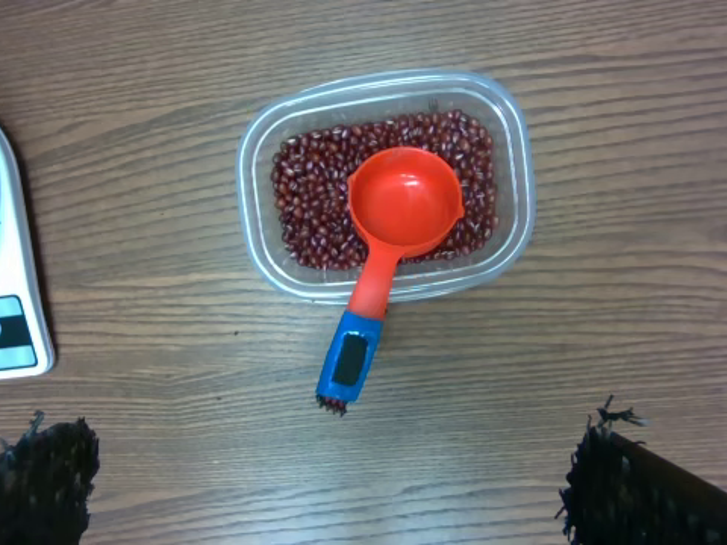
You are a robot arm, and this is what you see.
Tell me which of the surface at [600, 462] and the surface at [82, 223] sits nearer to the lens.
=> The surface at [600, 462]
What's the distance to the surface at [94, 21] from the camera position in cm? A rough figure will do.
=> 34 cm
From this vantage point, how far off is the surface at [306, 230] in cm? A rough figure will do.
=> 31 cm
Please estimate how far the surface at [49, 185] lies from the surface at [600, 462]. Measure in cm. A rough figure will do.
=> 40 cm
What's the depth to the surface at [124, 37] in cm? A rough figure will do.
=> 34 cm
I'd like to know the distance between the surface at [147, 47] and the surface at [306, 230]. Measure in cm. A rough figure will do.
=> 18 cm
